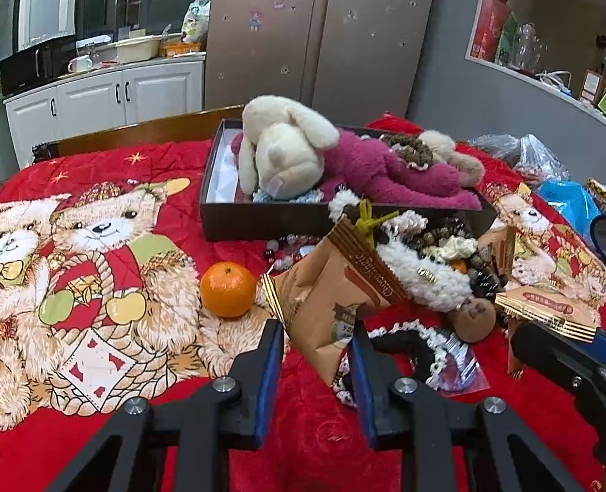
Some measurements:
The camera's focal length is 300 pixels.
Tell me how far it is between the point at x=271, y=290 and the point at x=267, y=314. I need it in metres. roughly 0.090 m
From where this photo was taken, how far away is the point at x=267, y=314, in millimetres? roughly 205 mm
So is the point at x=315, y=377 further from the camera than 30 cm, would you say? no
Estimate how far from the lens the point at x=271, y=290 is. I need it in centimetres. roughly 12.1 cm
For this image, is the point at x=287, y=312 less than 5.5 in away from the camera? yes
